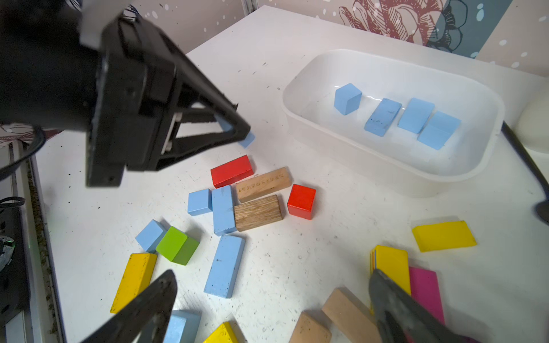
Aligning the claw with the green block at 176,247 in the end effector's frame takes 11.6 cm to the left and 9.0 cm down.
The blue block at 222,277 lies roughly 14.8 cm from the fingertips.
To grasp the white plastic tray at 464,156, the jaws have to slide right.
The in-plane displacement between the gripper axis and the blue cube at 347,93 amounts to 11.7 cm to the right and 5.1 cm up.
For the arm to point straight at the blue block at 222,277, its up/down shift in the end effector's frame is 11.0 cm down.
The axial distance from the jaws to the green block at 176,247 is 10.2 cm.
